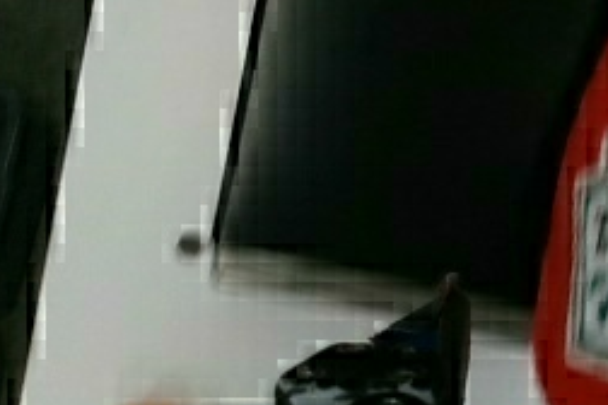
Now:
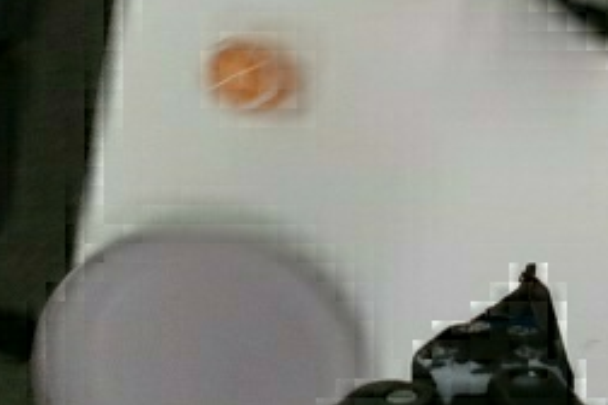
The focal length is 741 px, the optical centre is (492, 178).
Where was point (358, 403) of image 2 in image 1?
on the gripper
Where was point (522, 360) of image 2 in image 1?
on the gripper
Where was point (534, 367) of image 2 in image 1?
on the gripper
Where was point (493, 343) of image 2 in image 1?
on the gripper
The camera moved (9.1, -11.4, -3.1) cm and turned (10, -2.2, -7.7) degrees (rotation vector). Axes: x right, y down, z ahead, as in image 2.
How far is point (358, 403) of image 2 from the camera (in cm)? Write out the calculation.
Match in image 1: it moves with the camera, so can't triangulate
Depth by eye ≈ 10.4 cm
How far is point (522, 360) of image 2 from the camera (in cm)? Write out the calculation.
Match in image 1: it moves with the camera, so can't triangulate
Depth by eye ≈ 12.0 cm
